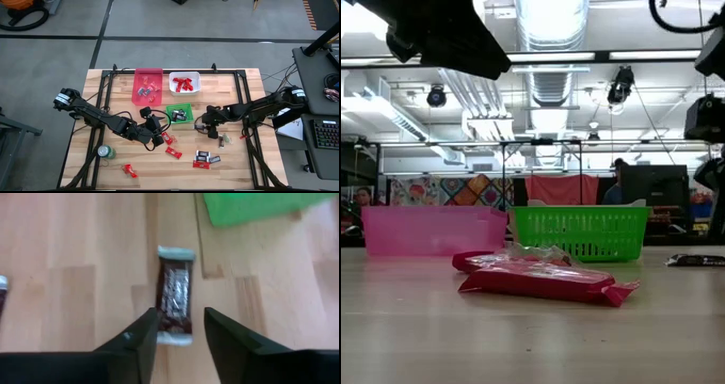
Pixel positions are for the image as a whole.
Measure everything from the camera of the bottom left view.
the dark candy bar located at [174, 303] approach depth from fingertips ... 21 millimeters
